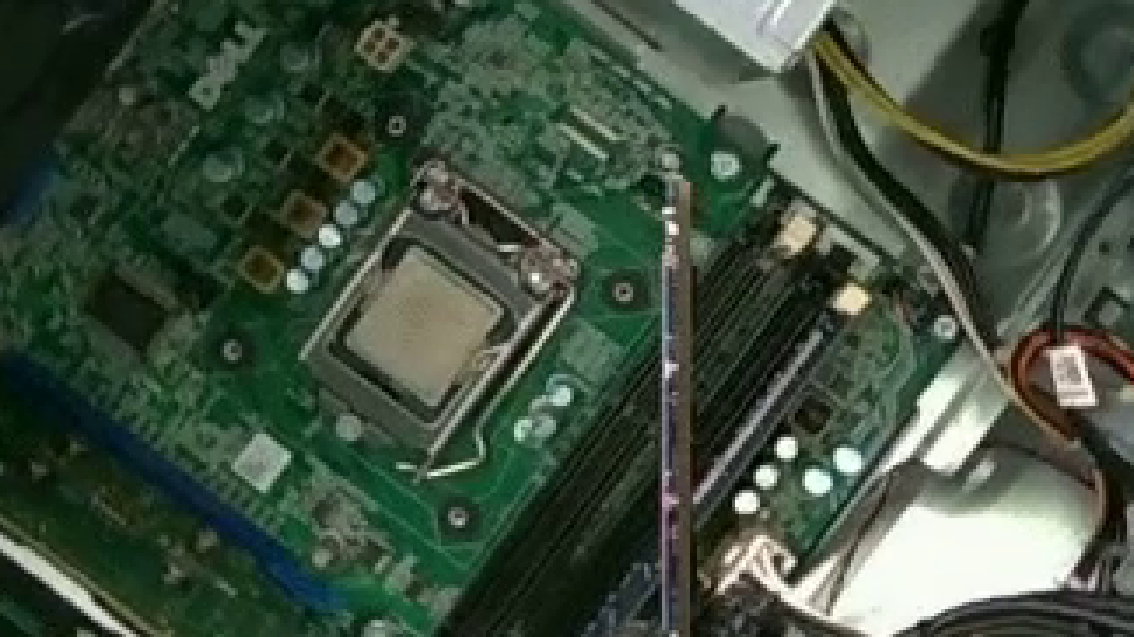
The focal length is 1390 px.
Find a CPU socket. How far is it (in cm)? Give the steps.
Location: (463, 285)
Opposite edges: (364, 416), (515, 215)
Size in pixels = sqrt((515 - 364)**2 + (416 - 215)**2) = 251 px
Real size ~ 6.6 cm
Distance = focal length * real size / size in pixels = 1390 * 6.6 / 251 = 36.5 cm
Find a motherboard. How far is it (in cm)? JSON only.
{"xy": [243, 467], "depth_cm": 37.0}
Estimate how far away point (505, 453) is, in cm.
37.0
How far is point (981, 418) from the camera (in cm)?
37.3
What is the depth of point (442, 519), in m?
0.370
